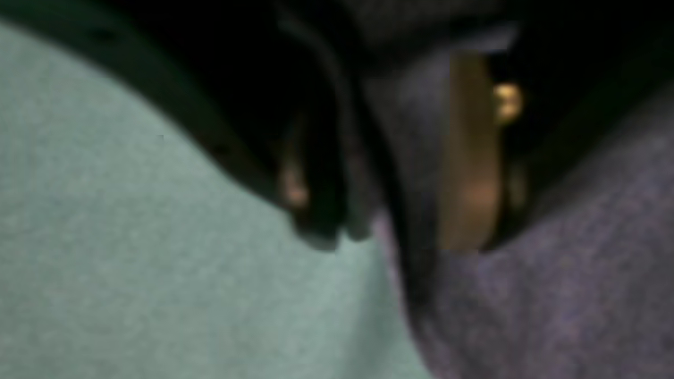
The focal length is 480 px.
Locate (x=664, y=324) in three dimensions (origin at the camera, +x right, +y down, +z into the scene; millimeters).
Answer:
(72, 30, 101)

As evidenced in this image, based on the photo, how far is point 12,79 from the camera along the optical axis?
12.3 centimetres

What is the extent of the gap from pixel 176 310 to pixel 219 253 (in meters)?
0.016

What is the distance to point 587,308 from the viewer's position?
0.102 metres

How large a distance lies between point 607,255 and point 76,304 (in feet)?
0.400

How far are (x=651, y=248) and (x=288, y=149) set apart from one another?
0.082 m

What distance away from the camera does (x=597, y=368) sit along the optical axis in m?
0.102

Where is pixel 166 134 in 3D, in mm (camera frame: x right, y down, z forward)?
(-40, -13, 120)

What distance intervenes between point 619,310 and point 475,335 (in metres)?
0.033

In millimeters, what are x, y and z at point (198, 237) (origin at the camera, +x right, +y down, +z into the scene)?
(-32, 11, 119)

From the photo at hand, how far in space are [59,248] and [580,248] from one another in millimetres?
120

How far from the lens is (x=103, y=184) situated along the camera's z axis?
0.399 feet

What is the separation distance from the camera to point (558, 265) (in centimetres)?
10.2

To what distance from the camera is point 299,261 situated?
0.117 meters

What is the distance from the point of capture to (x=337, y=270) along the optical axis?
116 mm

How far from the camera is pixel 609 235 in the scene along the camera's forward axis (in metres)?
0.101

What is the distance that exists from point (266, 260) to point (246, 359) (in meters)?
0.023

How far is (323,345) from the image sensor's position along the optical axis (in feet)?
0.383
